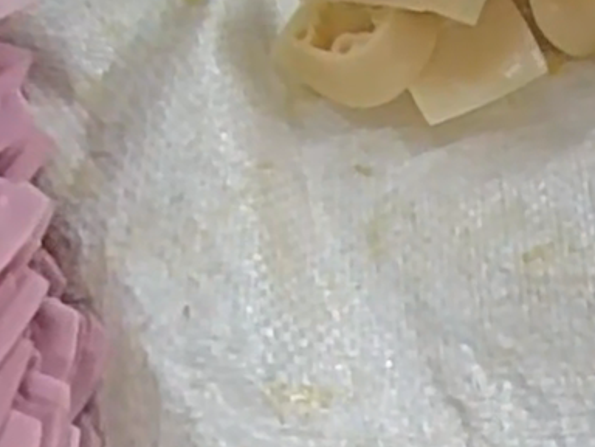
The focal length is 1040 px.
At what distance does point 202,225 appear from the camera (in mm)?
279

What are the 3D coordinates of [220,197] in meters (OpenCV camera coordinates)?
(-0.020, -0.007, 0.283)

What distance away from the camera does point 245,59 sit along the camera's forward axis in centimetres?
31.4

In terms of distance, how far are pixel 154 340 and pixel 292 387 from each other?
1.40 inches

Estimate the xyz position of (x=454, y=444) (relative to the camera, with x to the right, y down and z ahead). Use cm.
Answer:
(4.0, 5.6, 26.3)

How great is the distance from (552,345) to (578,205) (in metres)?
0.042

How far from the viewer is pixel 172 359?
26.3cm

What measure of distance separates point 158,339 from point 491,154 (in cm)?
10.7

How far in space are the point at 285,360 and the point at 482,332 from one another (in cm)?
5.2

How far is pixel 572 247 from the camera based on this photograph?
0.278m

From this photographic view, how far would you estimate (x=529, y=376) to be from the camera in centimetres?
26.7

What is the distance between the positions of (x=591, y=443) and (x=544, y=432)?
0.039 feet

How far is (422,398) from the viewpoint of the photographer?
0.270 metres

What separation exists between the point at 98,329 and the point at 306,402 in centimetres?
5.6

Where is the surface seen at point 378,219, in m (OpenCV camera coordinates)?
(0.023, -0.001, 0.294)

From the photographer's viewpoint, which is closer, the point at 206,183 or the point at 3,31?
the point at 206,183

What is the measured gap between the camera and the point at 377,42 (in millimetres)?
292

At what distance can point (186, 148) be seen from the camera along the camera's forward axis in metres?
0.289

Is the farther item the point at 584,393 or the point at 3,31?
the point at 3,31

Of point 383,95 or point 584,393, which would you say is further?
point 383,95

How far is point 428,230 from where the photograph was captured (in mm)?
288
